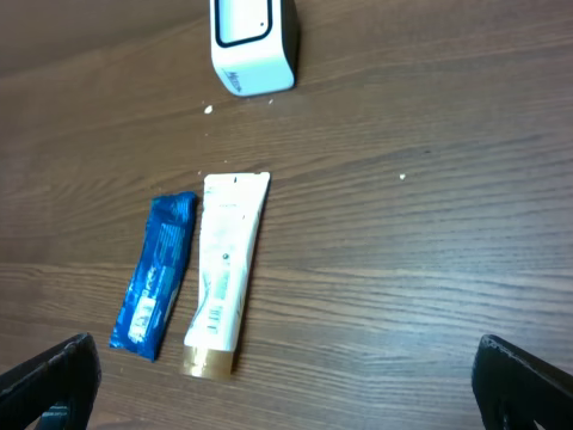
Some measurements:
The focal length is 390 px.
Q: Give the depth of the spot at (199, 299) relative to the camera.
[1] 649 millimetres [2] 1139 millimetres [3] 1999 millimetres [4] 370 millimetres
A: 4
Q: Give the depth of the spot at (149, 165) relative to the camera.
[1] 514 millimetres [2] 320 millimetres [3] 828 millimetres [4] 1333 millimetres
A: 1
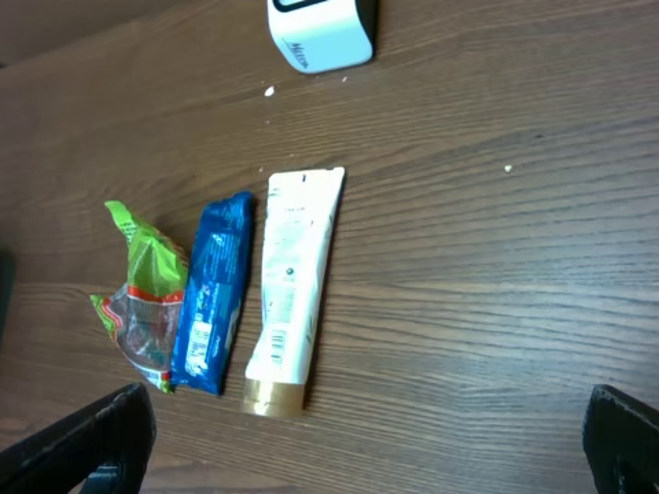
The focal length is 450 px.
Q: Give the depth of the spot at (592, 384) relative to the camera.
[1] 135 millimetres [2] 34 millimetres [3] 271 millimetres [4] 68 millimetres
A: 3
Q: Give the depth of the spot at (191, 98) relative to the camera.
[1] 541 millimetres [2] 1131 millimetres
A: 1
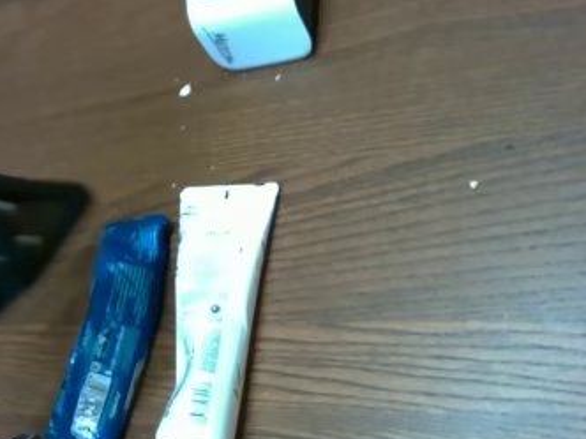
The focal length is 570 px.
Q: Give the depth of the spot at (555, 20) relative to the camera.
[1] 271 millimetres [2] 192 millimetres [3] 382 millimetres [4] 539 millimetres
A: 3
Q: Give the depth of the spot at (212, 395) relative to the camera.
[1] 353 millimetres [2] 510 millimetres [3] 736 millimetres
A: 1
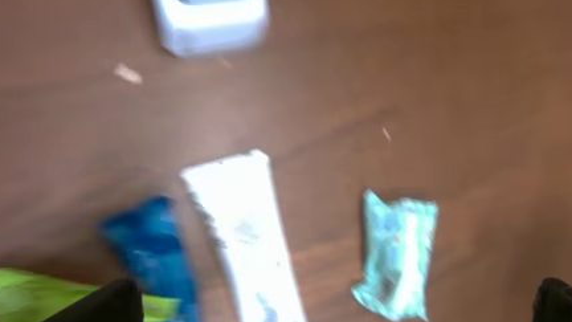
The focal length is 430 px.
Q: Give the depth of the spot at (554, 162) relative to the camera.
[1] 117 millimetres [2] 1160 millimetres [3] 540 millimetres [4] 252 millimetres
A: 3
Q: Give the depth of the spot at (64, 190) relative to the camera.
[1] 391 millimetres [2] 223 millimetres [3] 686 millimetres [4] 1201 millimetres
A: 1
